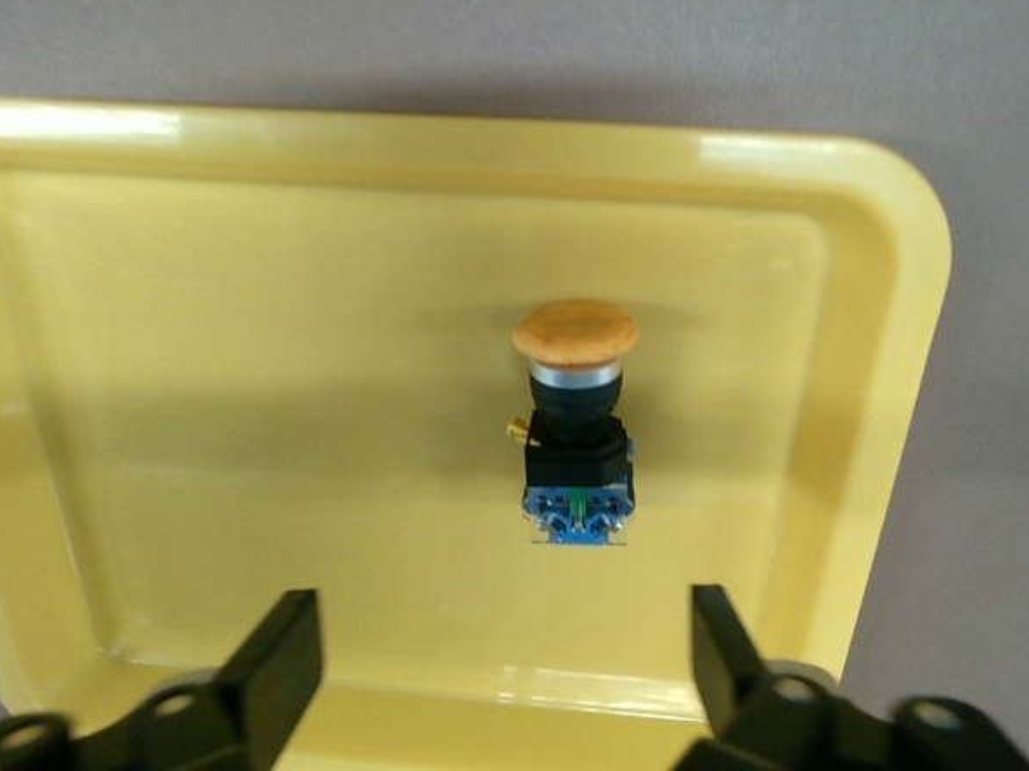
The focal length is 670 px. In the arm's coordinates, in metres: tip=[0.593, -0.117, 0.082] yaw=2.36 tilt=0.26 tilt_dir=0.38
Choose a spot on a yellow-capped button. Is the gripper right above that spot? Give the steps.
Yellow-capped button: at (574, 416)
Going straight down, the gripper lands at: (531, 487)
Offset right in the image ≈ 0.014 m
Offset up in the image ≈ 0.025 m
Image right, in the arm's axes = (cos(yaw), sin(yaw)) = (cos(2.36), sin(2.36)) = (-0.710, 0.704)
Image up, in the arm's axes = (-sin(yaw), cos(yaw)) = (-0.704, -0.710)
Move = offset right × image right + offset up × image up = 0.014 × (-0.710, 0.704) + 0.025 × (-0.704, -0.710) = (-0.028, -0.008) m
New position = tip + move = (0.593, -0.117) + (-0.028, -0.008) = (0.565, -0.125) m
Distance to move = √((-0.028)² + (-0.008)²) = 0.029 m
Lined up (within 0.02 m)? 0.029 ≥ 0.02, so no
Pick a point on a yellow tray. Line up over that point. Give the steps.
Yellow tray: at (253, 392)
Going straight down, the gripper lands at: (531, 487)
Offset right in the image ≈ -0.105 m
Offset up in the image ≈ 0.017 m
Image right, in the arm's axes = (cos(yaw), sin(yaw)) = (cos(2.36), sin(2.36)) = (-0.710, 0.704)
Image up, in the arm's axes = (-sin(yaw), cos(yaw)) = (-0.704, -0.710)
Move = offset right × image right + offset up × image up = -0.105 × (-0.710, 0.704) + 0.017 × (-0.704, -0.710) = (0.063, -0.086) m
New position = tip + move = (0.593, -0.117) + (0.063, -0.086) = (0.656, -0.203) m
Distance to move = √(0.063² + (-0.086)²) = 0.107 m
Lined up before moving (within 0.02 m)? 0.107 ≥ 0.02, so no
